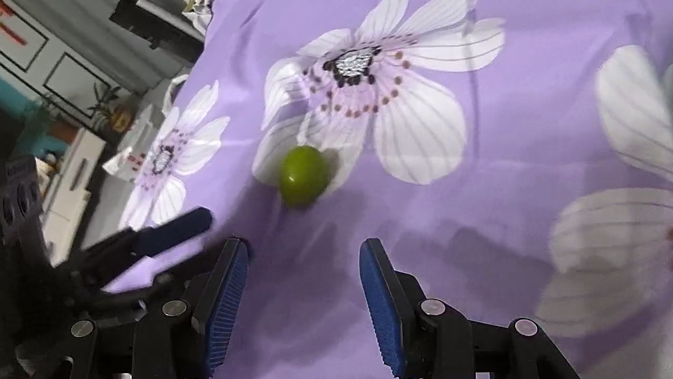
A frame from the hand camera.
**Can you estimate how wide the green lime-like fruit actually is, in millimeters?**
37 mm.

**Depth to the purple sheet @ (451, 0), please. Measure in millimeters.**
251 mm.

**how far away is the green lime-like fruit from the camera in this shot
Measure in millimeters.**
228 mm.

